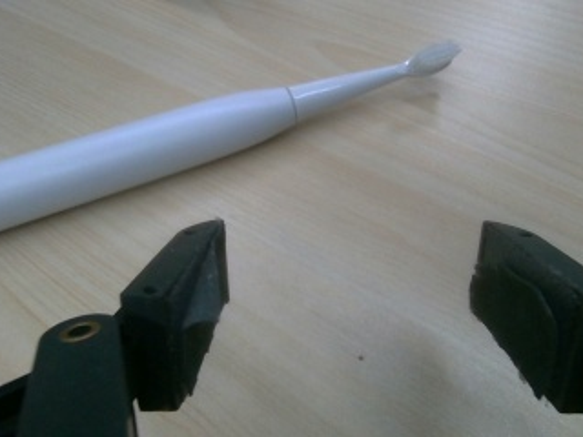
Tell me the distance between the camera and the spot at pixel (438, 310). (Unit: inches)

5.5

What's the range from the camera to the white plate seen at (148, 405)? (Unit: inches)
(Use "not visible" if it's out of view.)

not visible

Does this frame include the toothbrush?

yes

